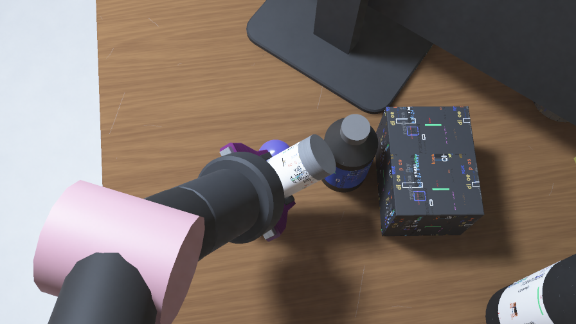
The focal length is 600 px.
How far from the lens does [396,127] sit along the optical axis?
25.87 inches

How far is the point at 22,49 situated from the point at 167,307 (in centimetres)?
129.5

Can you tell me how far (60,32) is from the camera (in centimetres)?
150.3

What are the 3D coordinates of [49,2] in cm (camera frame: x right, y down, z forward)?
(-61.3, -41.1, 153.5)

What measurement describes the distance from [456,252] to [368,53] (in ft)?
0.909

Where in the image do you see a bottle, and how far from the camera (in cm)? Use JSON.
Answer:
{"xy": [350, 152], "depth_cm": 62.9}

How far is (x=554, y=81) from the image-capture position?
629 millimetres

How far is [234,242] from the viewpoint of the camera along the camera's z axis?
1.802 ft

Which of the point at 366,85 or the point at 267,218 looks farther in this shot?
the point at 366,85

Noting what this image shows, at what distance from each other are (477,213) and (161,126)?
15.33 inches

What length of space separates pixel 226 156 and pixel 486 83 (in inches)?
16.13

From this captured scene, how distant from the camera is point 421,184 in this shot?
633 millimetres

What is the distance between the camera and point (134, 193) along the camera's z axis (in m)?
0.711

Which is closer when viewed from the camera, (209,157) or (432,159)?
(432,159)

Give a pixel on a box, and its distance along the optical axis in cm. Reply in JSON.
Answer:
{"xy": [427, 171], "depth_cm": 63.9}

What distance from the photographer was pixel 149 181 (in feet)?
2.353

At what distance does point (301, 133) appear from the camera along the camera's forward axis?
746 millimetres

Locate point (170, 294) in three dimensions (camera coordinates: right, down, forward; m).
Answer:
(-0.076, 0.085, 0.386)

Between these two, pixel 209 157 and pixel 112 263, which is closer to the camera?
pixel 112 263
